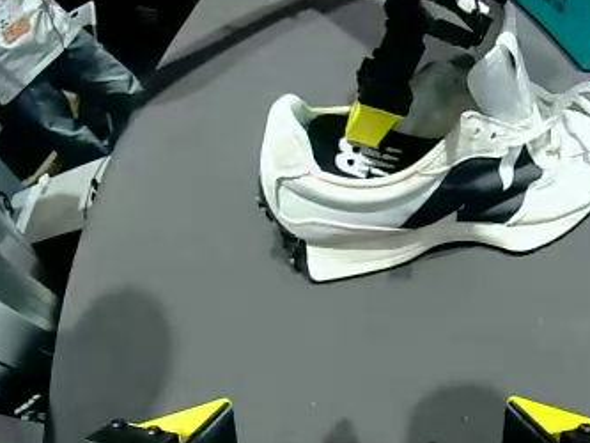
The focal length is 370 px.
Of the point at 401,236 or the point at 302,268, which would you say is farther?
the point at 302,268

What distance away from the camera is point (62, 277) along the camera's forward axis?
681mm

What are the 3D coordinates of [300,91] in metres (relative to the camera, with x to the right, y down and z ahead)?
(0.002, -0.151, 0.418)

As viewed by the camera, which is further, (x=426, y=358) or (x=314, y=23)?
(x=314, y=23)

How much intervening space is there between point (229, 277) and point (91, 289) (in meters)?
0.154

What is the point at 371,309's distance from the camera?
0.250 meters

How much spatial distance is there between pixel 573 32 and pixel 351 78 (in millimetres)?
317

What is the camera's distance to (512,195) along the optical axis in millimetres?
217

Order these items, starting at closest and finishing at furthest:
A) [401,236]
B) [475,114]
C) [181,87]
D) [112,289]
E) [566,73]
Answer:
[475,114] → [401,236] → [112,289] → [566,73] → [181,87]

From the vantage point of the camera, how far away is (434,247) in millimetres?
265

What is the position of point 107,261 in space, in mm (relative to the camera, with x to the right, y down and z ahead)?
(-189, 33, 341)

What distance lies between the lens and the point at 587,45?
0.337 meters

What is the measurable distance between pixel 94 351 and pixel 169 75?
1.367 feet

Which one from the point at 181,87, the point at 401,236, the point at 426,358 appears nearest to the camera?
the point at 426,358

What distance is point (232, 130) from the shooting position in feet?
1.323

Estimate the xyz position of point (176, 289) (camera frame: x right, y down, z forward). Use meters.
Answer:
(-0.100, 0.053, 0.300)

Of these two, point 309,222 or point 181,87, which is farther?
point 181,87

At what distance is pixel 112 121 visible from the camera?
137.0 cm

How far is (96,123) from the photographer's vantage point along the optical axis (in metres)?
1.361

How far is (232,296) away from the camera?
11.12 inches

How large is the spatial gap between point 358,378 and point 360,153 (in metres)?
0.144

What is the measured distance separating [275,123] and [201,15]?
25.26 inches

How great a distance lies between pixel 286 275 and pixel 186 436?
8.00 inches
